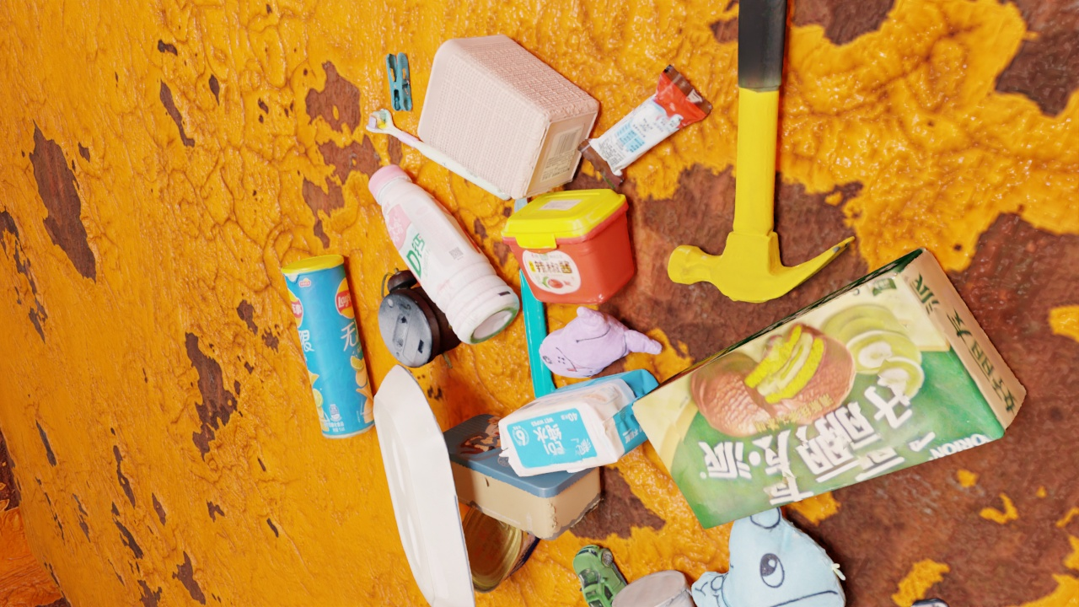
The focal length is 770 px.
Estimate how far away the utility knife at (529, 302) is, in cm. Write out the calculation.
Edge pixels: (519, 199), (544, 394)
True size across the view ≈ 18.3 cm
Size in the image = √((544 - 519)² + (394 - 199)²) = 197 px
Distance from the camera = focal length × true size / size in the image = 770 × 18.3 / 197 = 71.5 cm
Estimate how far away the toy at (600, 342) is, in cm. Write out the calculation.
Edge pixels: (550, 371), (650, 337)
True size across the view ≈ 9.0 cm
Size in the image = √((650 - 550)² + (371 - 337)²) = 106 px
Distance from the camera = focal length × true size / size in the image = 770 × 9.0 / 106 = 65.4 cm
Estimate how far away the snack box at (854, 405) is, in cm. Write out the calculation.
Edge pixels: (677, 487), (983, 328)
True size across the view ≈ 24.0 cm
Size in the image = √((983 - 677)² + (487 - 328)²) = 345 px
Distance from the camera = focal length × true size / size in the image = 770 × 24.0 / 345 = 53.6 cm
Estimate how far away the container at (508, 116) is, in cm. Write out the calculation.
Edge pixels: (431, 67), (578, 162)
True size across the view ≈ 14.1 cm
Size in the image = √((578 - 431)² + (162 - 67)²) = 175 px
Distance from the camera = focal length × true size / size in the image = 770 × 14.1 / 175 = 62.0 cm
